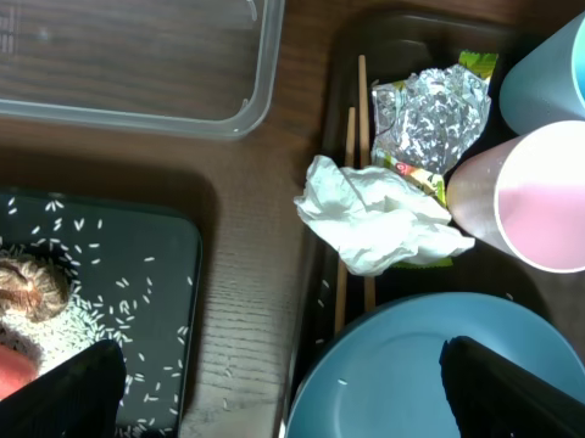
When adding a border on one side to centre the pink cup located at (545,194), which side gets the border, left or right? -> right
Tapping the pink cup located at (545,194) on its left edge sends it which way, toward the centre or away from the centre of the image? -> away from the centre
